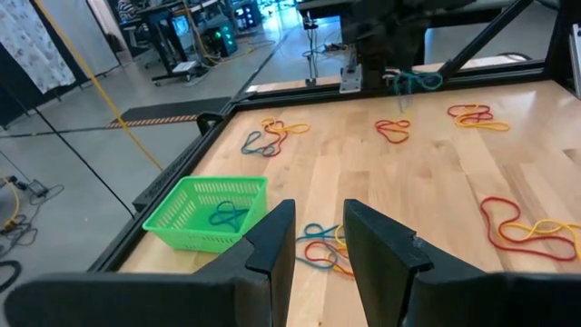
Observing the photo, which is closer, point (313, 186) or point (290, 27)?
point (313, 186)

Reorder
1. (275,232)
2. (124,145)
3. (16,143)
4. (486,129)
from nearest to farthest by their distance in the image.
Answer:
(275,232)
(486,129)
(124,145)
(16,143)

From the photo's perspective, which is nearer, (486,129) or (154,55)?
(486,129)

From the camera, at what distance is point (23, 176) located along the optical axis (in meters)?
2.699

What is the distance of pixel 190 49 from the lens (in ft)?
14.906

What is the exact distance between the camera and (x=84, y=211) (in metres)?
2.097

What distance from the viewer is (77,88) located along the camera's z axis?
16.637 feet

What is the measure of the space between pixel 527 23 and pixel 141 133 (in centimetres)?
419.8

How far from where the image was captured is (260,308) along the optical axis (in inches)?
1.92

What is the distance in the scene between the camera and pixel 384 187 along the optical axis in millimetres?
447

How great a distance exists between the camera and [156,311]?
0.036m

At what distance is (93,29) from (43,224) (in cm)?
438.8

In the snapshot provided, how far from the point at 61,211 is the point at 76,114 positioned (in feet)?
7.887

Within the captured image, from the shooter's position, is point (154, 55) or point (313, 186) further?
point (154, 55)

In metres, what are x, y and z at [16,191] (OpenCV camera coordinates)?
(-2.389, 0.215, 2.519)

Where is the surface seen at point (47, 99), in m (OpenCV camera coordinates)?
(-3.777, -1.031, 4.482)

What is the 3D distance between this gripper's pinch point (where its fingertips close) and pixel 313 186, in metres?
0.375

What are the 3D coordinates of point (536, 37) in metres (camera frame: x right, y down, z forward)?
(2.283, -1.208, 2.734)

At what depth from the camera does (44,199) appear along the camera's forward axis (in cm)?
234.6

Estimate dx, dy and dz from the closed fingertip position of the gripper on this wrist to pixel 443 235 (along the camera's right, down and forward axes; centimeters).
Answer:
(17.4, 6.6, 24.8)

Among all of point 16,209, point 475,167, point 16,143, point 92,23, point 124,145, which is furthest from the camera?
point 92,23

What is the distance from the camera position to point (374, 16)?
0.449 m

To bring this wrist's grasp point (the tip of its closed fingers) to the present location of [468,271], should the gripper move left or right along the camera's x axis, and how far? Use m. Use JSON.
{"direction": "right", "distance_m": 0.025}

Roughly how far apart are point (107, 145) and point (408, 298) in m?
3.442

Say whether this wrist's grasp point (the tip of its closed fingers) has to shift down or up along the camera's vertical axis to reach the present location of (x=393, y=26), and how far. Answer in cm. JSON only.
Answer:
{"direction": "up", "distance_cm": 23.4}

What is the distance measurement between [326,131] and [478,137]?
0.910 feet

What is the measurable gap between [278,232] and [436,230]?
349mm
